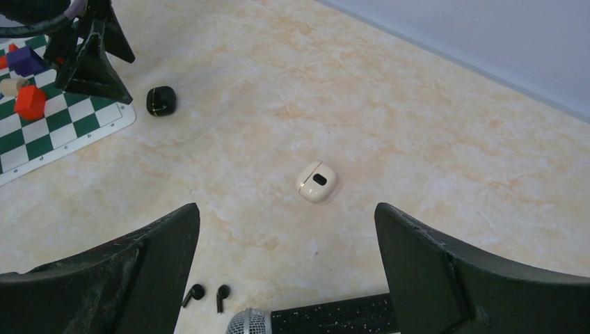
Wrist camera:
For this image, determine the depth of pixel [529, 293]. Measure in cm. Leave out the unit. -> 5.3
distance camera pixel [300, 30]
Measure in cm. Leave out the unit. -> 56.4
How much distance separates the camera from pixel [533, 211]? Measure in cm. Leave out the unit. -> 38.6
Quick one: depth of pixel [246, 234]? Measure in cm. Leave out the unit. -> 38.9
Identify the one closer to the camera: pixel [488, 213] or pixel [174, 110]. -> pixel [488, 213]
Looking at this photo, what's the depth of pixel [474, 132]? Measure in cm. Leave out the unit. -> 44.4
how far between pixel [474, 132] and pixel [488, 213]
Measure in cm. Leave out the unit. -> 12.6
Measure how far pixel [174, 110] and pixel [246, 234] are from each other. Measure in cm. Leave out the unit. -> 24.4
